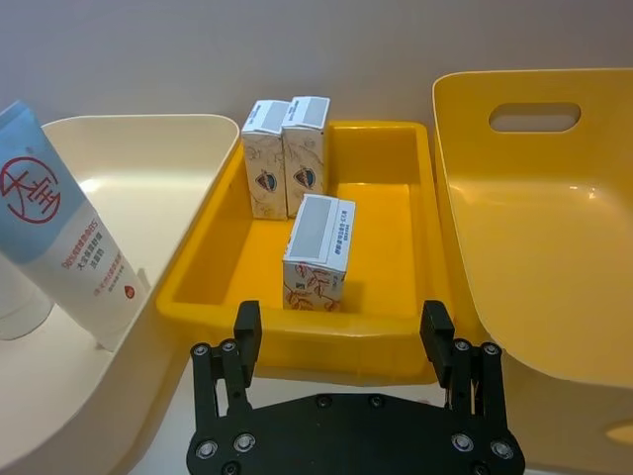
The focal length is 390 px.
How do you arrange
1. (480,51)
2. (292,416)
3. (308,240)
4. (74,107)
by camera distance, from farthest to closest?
1. (74,107)
2. (480,51)
3. (308,240)
4. (292,416)

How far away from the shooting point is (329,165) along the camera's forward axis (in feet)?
1.364

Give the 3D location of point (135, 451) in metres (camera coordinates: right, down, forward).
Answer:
(-0.115, 0.135, 0.242)

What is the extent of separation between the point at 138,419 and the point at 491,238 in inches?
12.55

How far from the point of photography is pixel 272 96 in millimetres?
393

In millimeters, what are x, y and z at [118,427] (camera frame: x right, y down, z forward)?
(-115, 109, 221)

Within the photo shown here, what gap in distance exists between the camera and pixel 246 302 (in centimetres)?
16.7

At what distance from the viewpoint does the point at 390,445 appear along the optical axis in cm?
10.6

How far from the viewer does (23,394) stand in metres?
0.284

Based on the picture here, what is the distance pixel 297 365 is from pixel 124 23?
34.8 centimetres

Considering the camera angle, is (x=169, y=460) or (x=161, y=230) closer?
(x=169, y=460)

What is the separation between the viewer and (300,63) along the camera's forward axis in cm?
36.6

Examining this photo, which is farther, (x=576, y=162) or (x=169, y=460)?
(x=576, y=162)

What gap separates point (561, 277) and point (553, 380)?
0.722 ft

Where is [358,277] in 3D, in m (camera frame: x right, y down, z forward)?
(0.035, 0.034, 0.335)

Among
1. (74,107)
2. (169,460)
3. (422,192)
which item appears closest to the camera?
(169,460)

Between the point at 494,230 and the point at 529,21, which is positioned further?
the point at 494,230

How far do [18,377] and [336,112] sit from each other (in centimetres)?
35.5

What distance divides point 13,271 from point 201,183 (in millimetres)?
206

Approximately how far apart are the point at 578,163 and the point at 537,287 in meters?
0.151

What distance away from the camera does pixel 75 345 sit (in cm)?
30.9

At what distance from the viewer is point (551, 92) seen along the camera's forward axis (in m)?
0.346

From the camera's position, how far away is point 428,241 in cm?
26.1
